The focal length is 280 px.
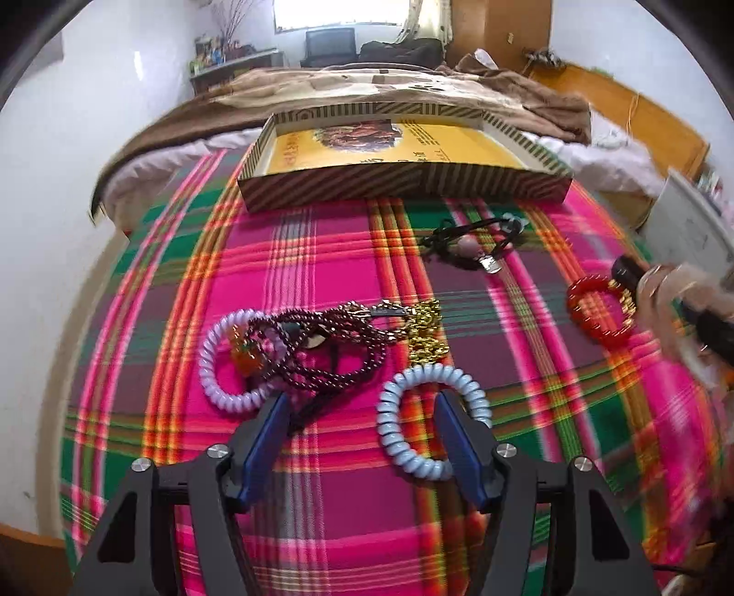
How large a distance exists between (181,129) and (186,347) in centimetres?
70.0

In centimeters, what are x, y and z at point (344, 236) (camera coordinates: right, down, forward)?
(-1.3, -6.0, 19.5)

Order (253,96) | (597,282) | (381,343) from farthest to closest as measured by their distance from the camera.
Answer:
(253,96) > (597,282) > (381,343)

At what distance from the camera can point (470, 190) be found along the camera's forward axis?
0.727 feet

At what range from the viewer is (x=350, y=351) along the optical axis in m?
0.14

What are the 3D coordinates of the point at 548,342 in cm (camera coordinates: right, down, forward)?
(11.2, 1.3, 14.3)

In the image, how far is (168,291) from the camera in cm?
17.3

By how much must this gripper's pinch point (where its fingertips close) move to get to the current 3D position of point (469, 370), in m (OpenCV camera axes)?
(0.055, -0.009, 0.006)

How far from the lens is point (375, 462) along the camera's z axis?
113 mm

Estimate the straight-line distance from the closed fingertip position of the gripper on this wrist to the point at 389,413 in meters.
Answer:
0.02

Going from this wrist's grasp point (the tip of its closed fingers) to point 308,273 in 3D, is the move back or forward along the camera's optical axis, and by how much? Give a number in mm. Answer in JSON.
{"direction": "forward", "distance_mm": 45}

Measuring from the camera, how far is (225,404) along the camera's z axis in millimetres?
122

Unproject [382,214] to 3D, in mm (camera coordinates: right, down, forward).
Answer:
(15, -83, 209)

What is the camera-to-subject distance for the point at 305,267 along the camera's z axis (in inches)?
7.04

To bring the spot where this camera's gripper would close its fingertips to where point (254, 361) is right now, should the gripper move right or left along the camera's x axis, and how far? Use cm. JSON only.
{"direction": "left", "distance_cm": 4.9}

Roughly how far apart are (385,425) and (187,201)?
0.30m

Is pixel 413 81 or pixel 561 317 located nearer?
pixel 561 317

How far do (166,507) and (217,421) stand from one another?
7.2 cm

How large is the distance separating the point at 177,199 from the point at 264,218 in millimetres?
151

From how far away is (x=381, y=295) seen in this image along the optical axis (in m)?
0.16

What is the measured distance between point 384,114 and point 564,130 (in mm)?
822

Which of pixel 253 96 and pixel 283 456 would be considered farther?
pixel 253 96

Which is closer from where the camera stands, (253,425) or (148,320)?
(253,425)

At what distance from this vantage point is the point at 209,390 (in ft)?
0.41

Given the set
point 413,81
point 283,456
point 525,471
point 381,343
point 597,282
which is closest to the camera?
point 525,471

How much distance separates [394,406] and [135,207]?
2.446 ft

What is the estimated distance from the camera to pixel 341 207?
8.51 inches
